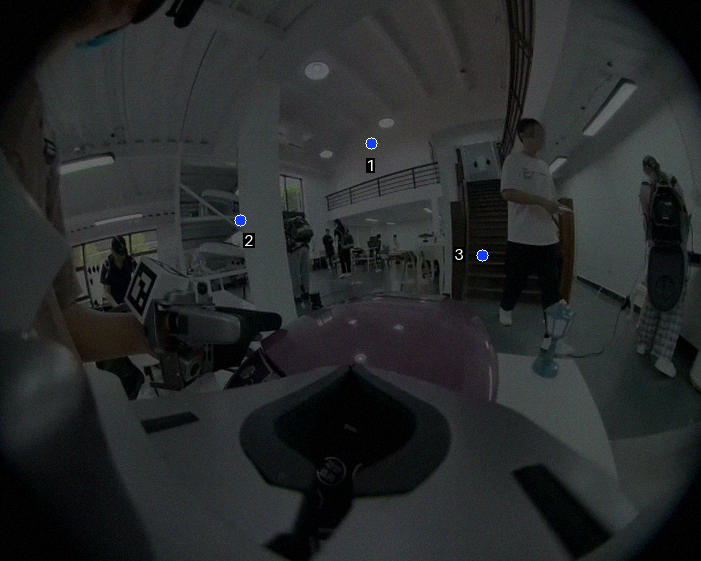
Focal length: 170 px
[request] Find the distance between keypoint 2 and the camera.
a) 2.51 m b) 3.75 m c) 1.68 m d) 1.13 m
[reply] d)
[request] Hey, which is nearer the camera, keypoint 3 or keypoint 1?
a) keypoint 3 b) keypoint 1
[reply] a)
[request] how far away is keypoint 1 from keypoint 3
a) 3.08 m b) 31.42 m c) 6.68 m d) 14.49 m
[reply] c)
